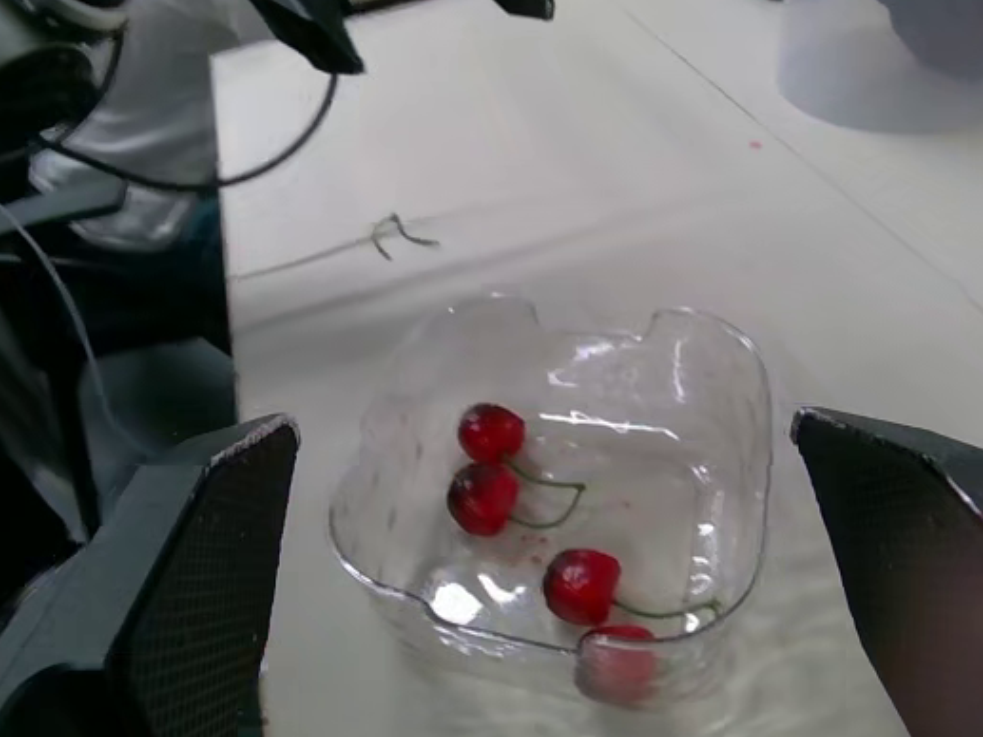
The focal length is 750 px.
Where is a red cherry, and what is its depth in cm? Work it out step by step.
Position in the image: (483, 492)
Edges: (465, 529), (497, 466)
Size in pixels = √((497 - 465)² + (529 - 466)²) = 71 px
Real size ≈ 3.2 cm
Distance from the camera = focal length · real size / size in pixels = 750 · 3.2 / 71 = 33.8 cm
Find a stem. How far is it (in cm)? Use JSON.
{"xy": [691, 610], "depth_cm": 30.1}
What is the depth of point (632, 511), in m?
0.340
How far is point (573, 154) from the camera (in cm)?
54.7
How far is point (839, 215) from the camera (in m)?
0.459
